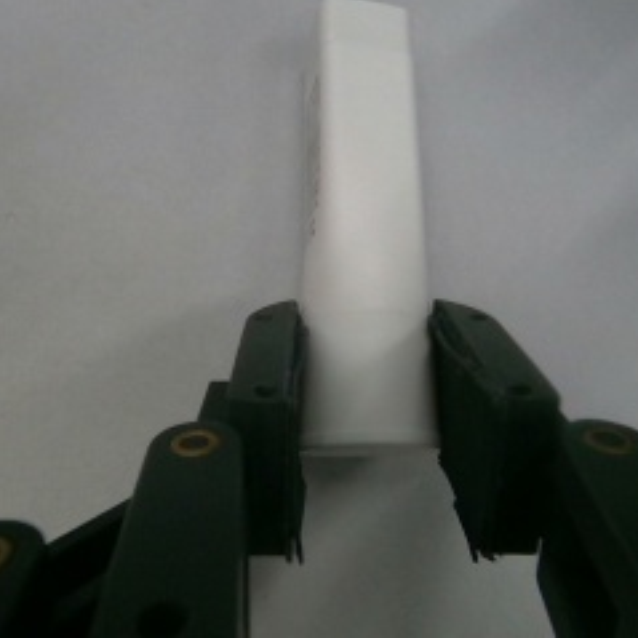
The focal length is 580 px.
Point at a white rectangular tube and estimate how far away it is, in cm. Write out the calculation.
Pixel: (364, 297)
Edges: (308, 226), (423, 226)
Size in the image = 423 − 308 = 115 px
Real size ≈ 1.8 cm
Distance = focal length × real size ÷ size in the image = 580 × 1.8 ÷ 115 = 9.1 cm
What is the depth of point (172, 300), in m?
0.115
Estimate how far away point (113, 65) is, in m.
0.128
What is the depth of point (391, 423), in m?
0.078
